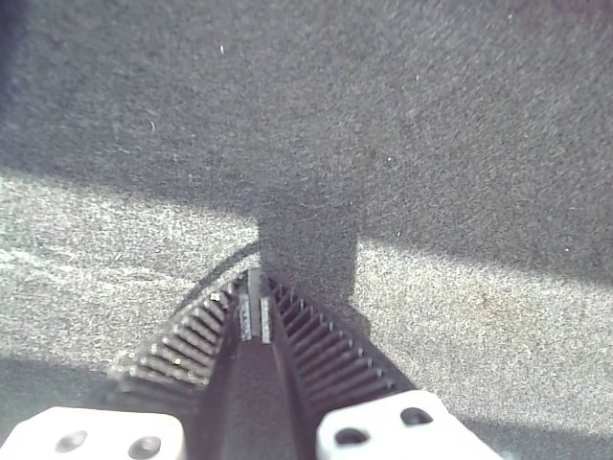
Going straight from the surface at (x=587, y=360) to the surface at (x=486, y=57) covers 128mm.
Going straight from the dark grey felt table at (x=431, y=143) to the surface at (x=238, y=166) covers 66mm.
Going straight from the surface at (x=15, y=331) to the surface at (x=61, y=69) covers 96mm.
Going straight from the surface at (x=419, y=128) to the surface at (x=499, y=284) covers 65mm.
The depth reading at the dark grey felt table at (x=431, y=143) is 149mm.
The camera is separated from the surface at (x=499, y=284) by 162mm.
